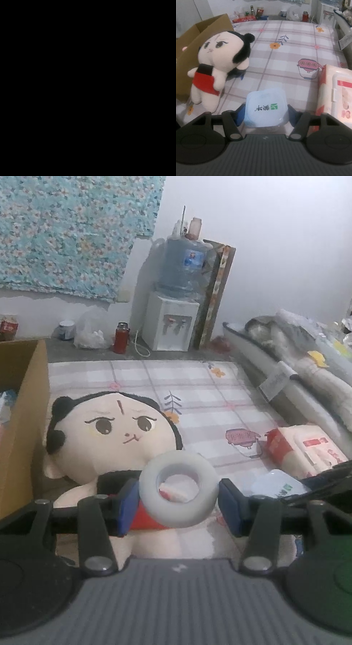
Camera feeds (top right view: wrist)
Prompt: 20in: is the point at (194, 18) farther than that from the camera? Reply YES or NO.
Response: YES.

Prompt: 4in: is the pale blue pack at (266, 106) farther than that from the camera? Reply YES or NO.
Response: YES.

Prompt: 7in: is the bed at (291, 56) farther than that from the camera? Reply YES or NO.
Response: YES.

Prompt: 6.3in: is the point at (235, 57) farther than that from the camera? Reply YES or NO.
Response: YES.

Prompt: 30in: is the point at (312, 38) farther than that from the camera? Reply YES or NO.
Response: NO.

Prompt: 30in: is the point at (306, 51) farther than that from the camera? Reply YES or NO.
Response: NO.

